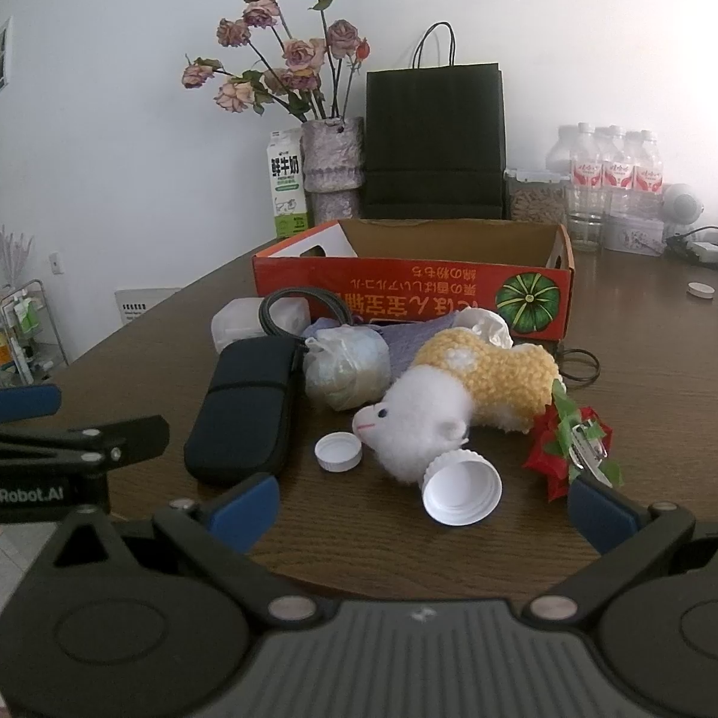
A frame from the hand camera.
> Is the gripper opening of 3 in too narrow to fit around the large white cap seen at 461,487? True or false?
False.
> with the orange cardboard box seen at 392,270 as reference, is the plush sheep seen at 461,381 up or down in the image
Down.
> Which is it for the orange cardboard box seen at 392,270 to reach the plush sheep: farther from the camera, or closer to it?
Closer.
> For moving the orange cardboard box seen at 392,270 to the large white cap seen at 461,487, state the direction in the image: up or down.
Down.
> What is the depth of the orange cardboard box seen at 392,270 relative to the large white cap seen at 461,487, as seen from the camera: farther or closer?
Farther.
